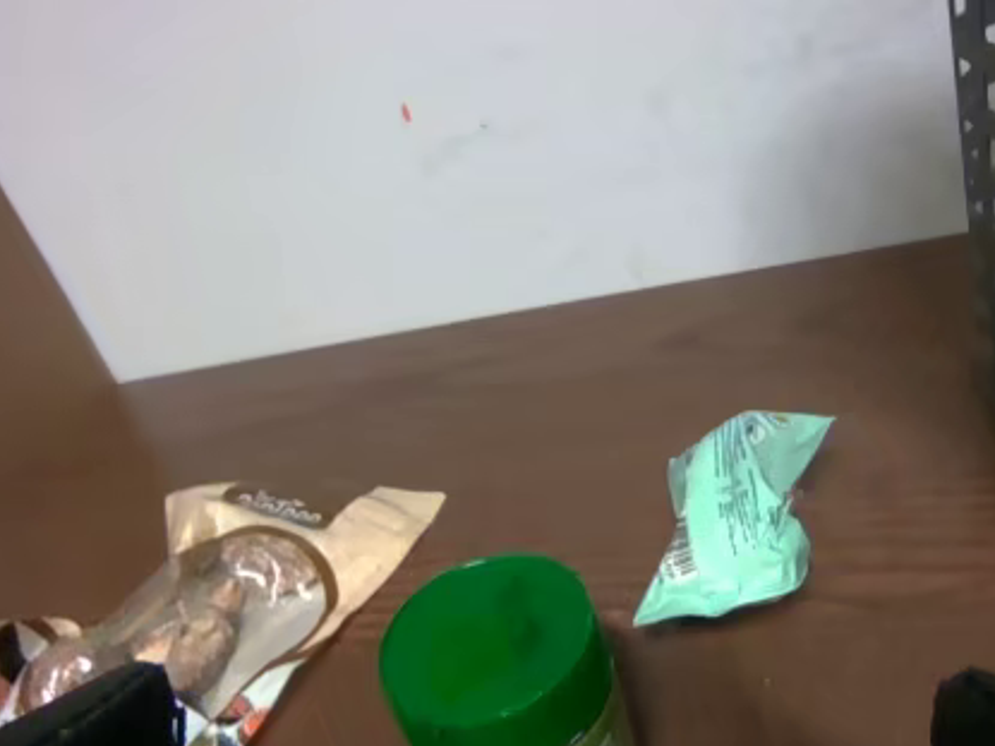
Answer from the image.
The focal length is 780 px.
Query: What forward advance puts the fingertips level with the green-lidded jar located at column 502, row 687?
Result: Roughly 8.9 centimetres.
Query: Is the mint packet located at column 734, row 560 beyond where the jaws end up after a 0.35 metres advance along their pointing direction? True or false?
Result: False.
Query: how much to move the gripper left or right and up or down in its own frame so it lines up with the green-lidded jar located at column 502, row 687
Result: Left: 1.3 centimetres; down: 8.3 centimetres.
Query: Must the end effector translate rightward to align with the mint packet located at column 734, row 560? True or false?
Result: True.
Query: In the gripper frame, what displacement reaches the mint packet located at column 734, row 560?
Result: Right: 6.9 centimetres; down: 9.9 centimetres; forward: 17.1 centimetres.
